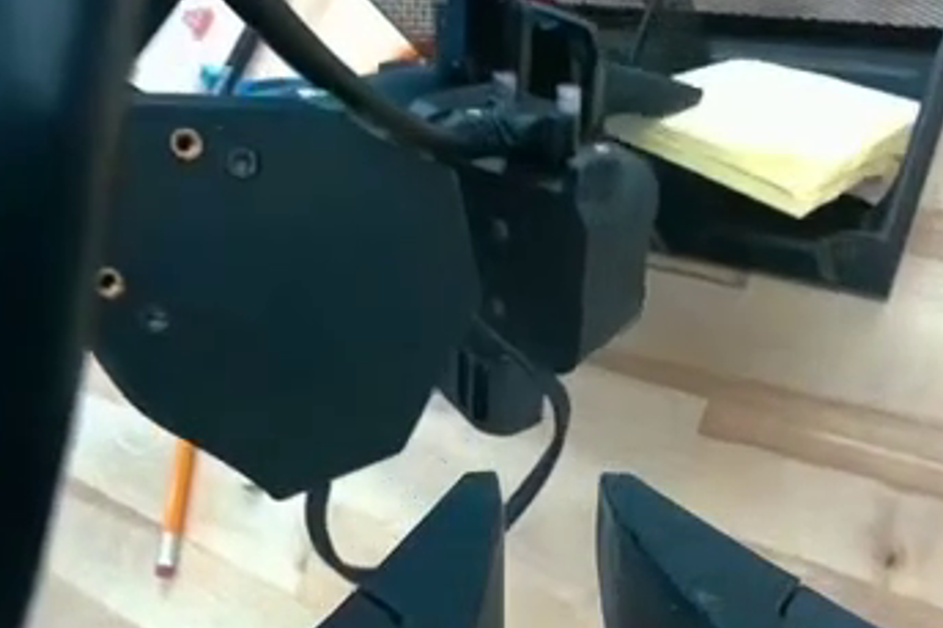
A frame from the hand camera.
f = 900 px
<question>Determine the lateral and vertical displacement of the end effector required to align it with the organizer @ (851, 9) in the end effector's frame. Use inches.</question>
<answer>Right: 5.1 in and up: 2.4 in.</answer>
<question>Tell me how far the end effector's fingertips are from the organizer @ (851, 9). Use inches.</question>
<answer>12.0 in.</answer>
